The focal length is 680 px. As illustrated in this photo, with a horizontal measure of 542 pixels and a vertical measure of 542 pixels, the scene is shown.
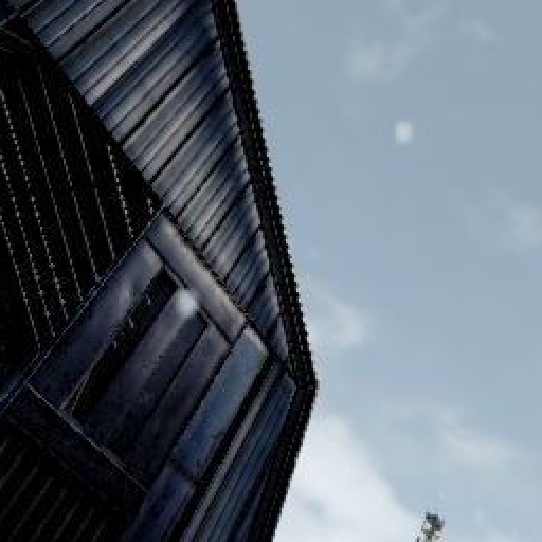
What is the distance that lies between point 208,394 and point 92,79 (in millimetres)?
8915

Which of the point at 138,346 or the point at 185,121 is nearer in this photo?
the point at 138,346

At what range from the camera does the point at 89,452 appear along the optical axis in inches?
635

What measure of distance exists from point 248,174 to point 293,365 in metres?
6.27

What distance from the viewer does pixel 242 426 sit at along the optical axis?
20.3 meters

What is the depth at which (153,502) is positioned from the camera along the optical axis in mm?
17795

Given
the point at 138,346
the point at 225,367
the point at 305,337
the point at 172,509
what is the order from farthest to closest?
the point at 305,337 > the point at 225,367 > the point at 172,509 > the point at 138,346

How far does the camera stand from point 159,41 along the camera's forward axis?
692 inches

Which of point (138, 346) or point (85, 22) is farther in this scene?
point (138, 346)

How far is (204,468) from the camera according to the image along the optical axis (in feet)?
62.8

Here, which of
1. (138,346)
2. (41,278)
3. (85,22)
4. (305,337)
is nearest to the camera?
(85,22)

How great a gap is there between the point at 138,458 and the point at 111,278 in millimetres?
4468

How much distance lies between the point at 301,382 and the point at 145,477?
667cm

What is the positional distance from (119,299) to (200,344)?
2968mm

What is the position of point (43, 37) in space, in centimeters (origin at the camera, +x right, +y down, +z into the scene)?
(-512, -528, 1503)

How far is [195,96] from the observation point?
18615 millimetres

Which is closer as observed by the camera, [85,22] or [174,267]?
[85,22]

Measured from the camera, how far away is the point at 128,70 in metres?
16.8

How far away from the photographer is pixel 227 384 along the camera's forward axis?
19782 mm

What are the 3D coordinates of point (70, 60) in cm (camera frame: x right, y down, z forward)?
(-467, -493, 1559)

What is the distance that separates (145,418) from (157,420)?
33 centimetres

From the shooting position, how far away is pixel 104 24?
1625cm

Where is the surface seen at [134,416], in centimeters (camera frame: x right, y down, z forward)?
(-336, 347, 1726)
